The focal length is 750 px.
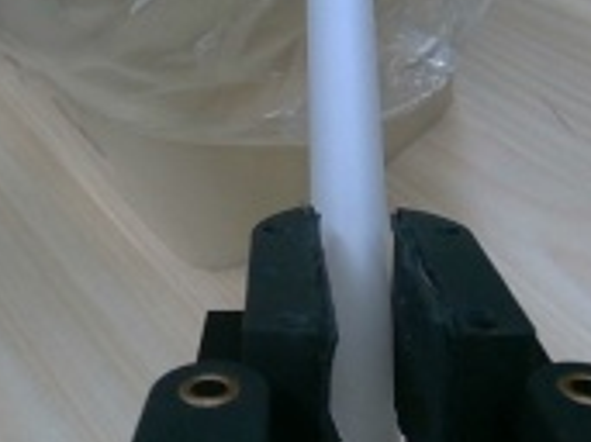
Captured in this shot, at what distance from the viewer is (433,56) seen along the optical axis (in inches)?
9.38

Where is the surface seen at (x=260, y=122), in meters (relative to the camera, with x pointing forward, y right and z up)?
(0.220, -0.010, 0.029)

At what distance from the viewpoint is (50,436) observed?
0.848 feet

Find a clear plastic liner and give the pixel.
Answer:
(129, 29)

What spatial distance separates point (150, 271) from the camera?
29.2cm

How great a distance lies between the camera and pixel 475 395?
0.077m

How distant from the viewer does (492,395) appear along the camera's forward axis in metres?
0.077

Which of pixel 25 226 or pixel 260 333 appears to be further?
pixel 25 226

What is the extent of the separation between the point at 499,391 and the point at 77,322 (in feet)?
0.761

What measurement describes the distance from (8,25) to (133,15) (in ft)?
0.118

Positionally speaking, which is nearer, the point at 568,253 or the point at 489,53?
the point at 568,253

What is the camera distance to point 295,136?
0.750ft

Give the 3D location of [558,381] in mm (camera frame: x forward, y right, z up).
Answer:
(74, 26, -16)

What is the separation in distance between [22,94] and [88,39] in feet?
0.662

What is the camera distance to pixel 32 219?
0.316 metres

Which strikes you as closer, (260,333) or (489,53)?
(260,333)

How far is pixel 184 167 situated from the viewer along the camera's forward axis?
230 millimetres
